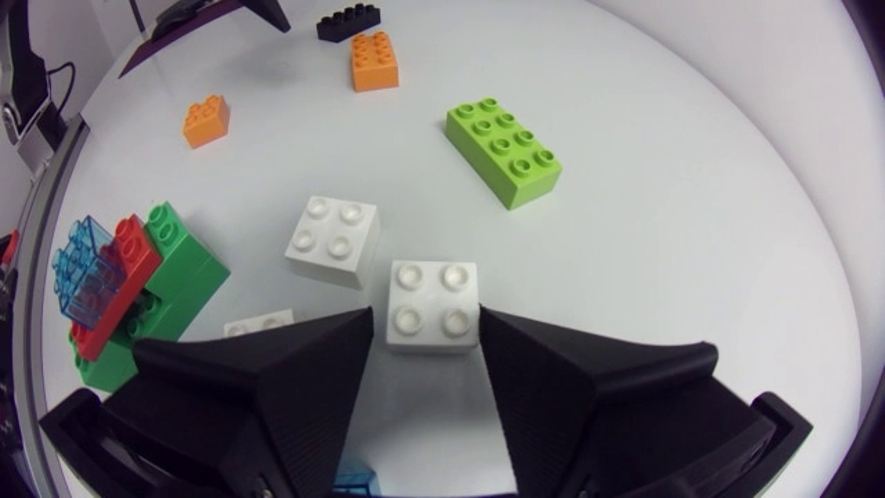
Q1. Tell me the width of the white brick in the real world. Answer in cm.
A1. 3.2 cm

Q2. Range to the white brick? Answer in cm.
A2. 10.7 cm

